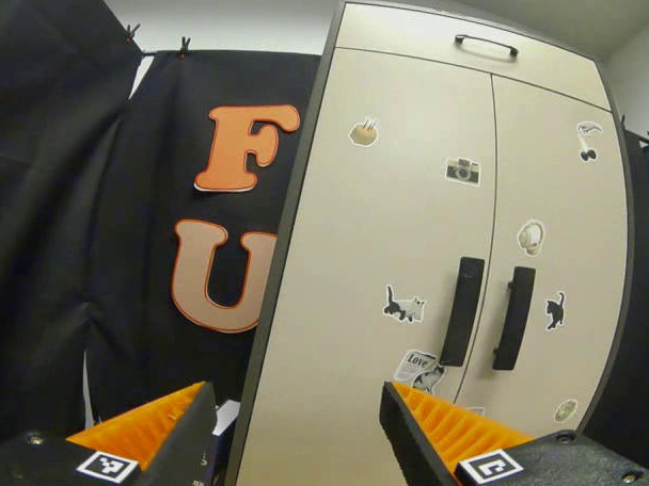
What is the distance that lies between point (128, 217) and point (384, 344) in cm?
77.8

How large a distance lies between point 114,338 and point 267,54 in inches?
42.64

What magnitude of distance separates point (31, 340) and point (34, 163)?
1.560 ft

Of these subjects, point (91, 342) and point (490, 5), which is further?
point (490, 5)

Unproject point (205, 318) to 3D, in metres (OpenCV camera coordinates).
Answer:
(-0.334, 0.248, 0.910)

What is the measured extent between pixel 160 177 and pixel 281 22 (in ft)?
3.798

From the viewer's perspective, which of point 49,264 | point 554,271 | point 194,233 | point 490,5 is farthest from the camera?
point 490,5

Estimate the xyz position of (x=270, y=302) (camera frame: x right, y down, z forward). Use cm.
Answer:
(-6.3, 8.0, 39.5)

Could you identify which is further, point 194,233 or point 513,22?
point 513,22

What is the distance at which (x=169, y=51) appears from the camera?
0.903 meters

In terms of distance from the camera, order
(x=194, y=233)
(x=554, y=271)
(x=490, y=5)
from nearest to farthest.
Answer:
(x=554, y=271)
(x=194, y=233)
(x=490, y=5)

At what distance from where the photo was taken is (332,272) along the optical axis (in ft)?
1.303

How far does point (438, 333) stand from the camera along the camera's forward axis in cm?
38.1

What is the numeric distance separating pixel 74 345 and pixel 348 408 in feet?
2.472

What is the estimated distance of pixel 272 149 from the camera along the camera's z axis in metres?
0.907

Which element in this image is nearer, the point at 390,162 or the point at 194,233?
the point at 390,162

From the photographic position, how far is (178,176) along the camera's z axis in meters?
0.884

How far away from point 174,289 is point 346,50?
804 mm

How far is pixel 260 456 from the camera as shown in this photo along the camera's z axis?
0.370 m

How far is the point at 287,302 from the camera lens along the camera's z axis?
39.5 cm

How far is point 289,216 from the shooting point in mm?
407

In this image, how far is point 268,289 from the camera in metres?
0.397

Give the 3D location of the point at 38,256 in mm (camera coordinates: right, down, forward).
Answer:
(-658, 50, 589)
